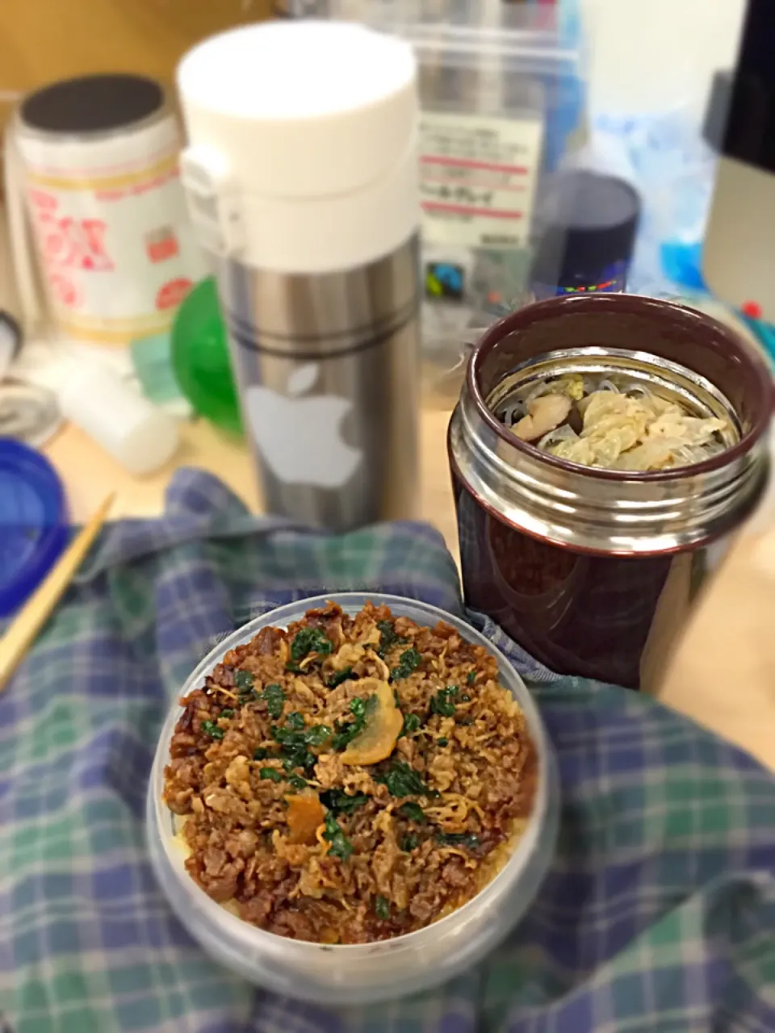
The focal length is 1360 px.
i need the depth for the green plastic object at pixel (206,358)
No need to be exact. Spell it out. Answer: seven hundred four millimetres
Please estimate how far the shredded beef at pixel (362,808) lies from the white thermos lid at pixel (302,144). No need to be exact. Spell it out. Answer: two hundred fifty-two millimetres
For this image, determine the depth of point (562,54). No need to be exact. Spell it out. Answer: six hundred sixty-seven millimetres
Find the depth of the white thermos flask at pixel (314,257). No need to be exact. Spell it out. Answer: five hundred forty-eight millimetres
Looking at this photo, is the shredded beef at pixel (362,808) farther from the camera than the black cylindrical container at pixel (584,236)? Answer: no
